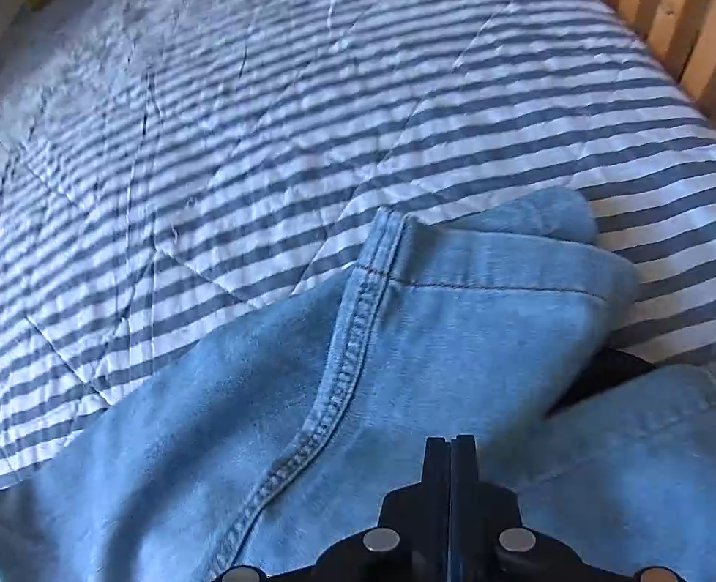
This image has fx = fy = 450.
the spot at pixel 129,247 range from camera - 287 millimetres
camera proximity the spot at pixel 578,446 vs the spot at pixel 210,297 - the spot at pixel 578,446
nearer of the spot at pixel 493,255 and the spot at pixel 263,305 - the spot at pixel 493,255
the spot at pixel 314,450 distance from lens - 178 millimetres
lens-to-spot at pixel 557,91 distance - 260 millimetres
